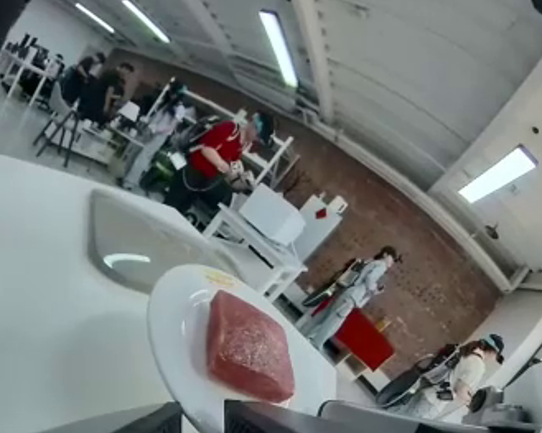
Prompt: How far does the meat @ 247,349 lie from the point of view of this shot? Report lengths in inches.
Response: 4.8 in

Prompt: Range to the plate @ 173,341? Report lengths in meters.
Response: 0.106 m

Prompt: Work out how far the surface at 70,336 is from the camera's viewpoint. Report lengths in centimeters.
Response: 12.7 cm

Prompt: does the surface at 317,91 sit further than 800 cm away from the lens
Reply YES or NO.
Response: NO

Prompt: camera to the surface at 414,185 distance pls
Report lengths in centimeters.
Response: 351.8 cm

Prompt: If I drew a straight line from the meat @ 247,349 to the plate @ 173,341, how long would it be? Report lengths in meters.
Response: 0.042 m

